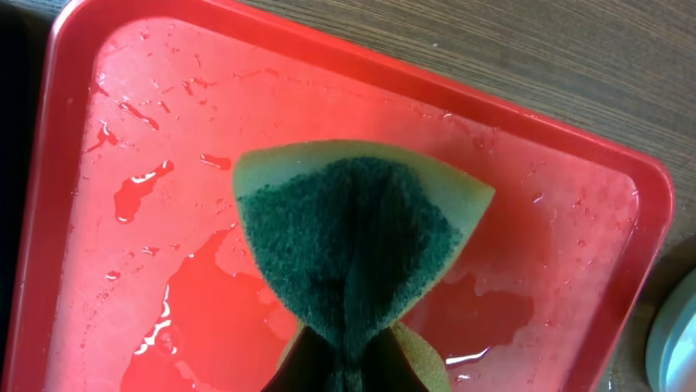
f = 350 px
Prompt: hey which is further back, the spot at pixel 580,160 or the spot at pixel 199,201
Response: The spot at pixel 580,160

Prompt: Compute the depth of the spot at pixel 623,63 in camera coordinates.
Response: 24.5 cm

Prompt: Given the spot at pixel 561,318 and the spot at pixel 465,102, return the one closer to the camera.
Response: The spot at pixel 465,102

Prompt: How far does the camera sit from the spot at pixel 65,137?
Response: 17.3 cm

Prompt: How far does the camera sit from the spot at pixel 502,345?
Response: 27.6 cm

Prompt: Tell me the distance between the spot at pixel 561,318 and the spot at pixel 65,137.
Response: 35.4 cm

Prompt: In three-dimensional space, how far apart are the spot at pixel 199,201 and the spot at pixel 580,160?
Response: 25.7 cm

